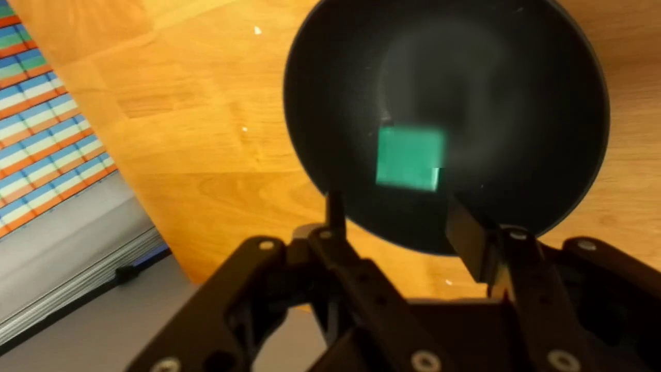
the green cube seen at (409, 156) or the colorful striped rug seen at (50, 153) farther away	colorful striped rug
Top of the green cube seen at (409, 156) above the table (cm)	1.6
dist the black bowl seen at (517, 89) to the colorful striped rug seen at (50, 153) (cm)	74.2
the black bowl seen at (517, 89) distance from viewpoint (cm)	23.2
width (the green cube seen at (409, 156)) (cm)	5.0
